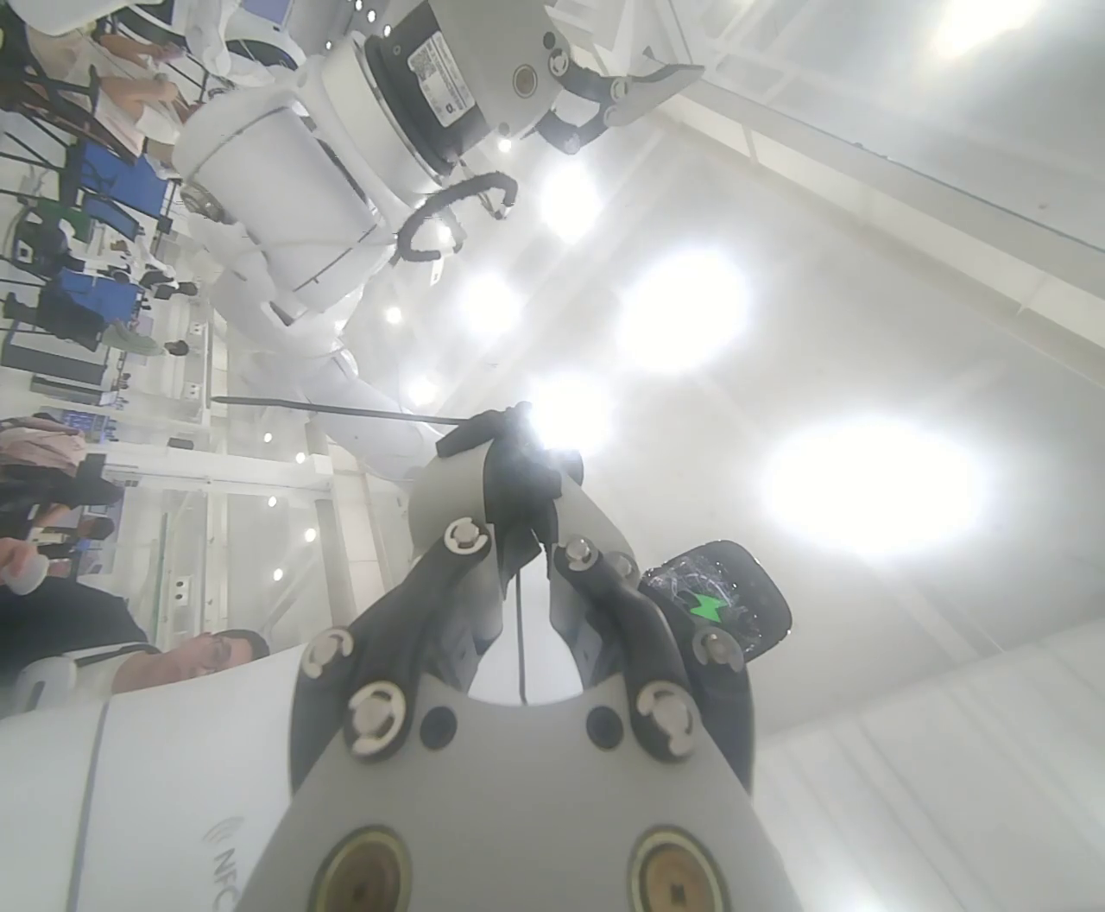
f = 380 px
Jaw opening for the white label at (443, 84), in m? 0.019 metres
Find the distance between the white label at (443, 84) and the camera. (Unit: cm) 18.0 centimetres
